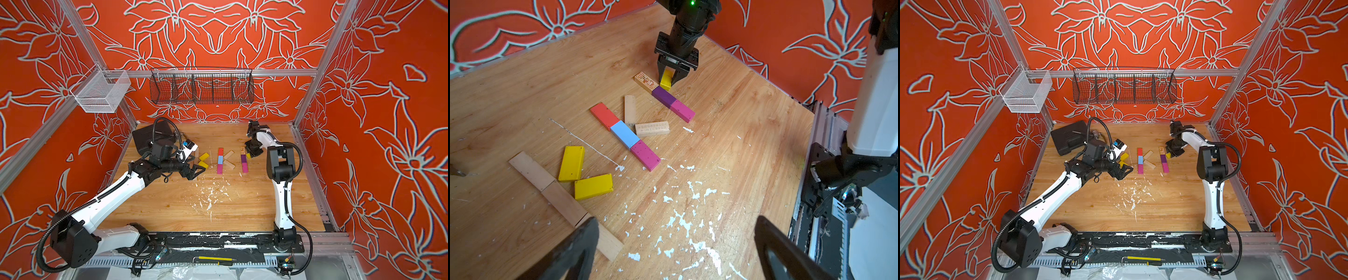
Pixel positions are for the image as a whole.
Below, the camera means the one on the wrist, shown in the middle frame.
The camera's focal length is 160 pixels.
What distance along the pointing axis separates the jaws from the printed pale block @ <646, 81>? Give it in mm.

362 mm

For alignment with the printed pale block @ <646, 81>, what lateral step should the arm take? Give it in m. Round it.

0.08 m left

